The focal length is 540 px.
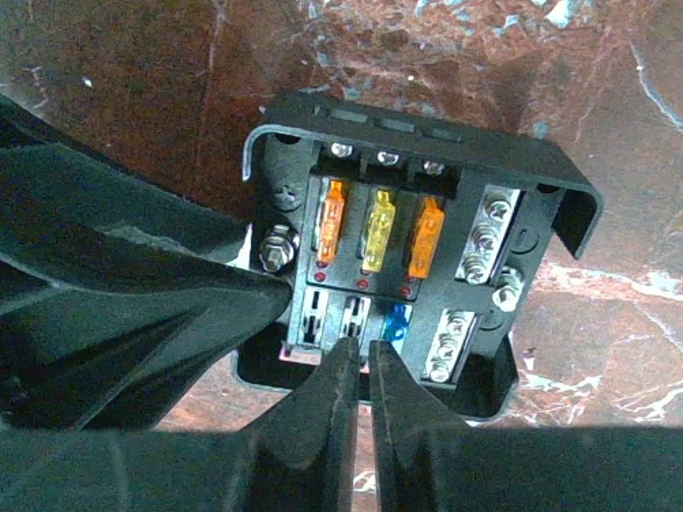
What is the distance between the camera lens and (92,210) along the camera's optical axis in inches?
5.09

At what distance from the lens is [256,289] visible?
5.56 inches

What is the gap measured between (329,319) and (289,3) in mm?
85

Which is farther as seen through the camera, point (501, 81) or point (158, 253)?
point (501, 81)

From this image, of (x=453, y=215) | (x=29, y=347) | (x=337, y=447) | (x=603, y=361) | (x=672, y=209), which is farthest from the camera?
(x=603, y=361)

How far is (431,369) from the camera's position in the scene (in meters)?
0.166

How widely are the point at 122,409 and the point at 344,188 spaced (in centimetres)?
7.8

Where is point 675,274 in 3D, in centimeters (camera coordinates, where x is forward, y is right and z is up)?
(17.2, 11.1, -0.6)

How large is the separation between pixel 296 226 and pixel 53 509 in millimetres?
126

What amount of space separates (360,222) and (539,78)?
62mm

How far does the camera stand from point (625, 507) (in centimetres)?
3.0

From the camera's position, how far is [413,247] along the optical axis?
5.49 inches

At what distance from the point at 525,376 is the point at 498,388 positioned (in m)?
0.040

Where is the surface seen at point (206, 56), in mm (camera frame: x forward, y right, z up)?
(147, -36, 53)

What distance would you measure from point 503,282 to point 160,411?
9.9 cm

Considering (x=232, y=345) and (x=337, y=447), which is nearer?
(x=337, y=447)

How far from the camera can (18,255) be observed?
0.237 ft

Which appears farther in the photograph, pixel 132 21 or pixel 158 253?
pixel 132 21

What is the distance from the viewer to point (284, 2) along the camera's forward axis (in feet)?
0.455

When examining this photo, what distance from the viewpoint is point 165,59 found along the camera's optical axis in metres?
0.148

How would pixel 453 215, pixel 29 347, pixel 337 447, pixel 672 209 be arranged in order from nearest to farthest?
pixel 337 447, pixel 29 347, pixel 453 215, pixel 672 209

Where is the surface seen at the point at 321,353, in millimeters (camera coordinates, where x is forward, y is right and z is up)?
(168, -6, -31)

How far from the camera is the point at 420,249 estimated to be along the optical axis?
0.454 ft
